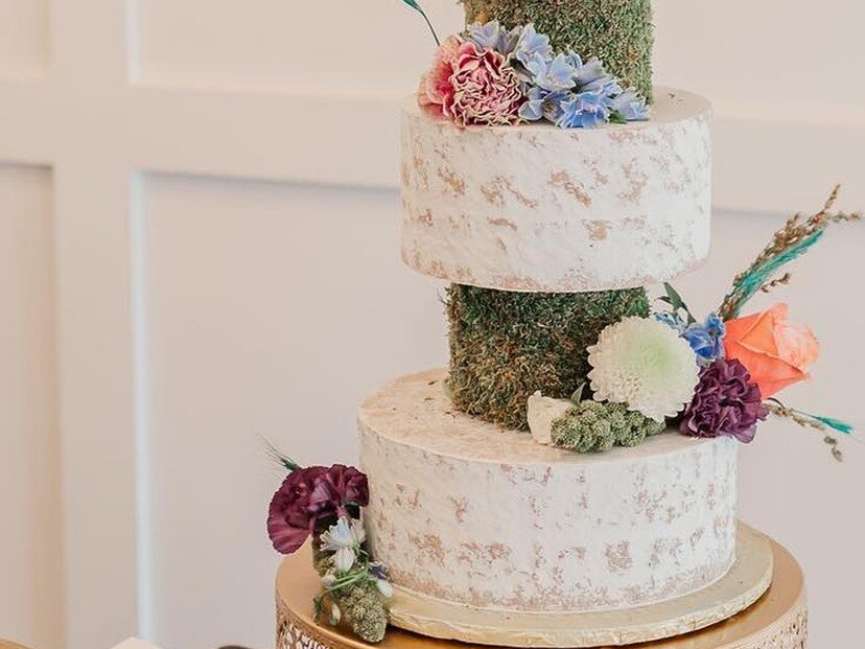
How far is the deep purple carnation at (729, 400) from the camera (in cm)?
152.7
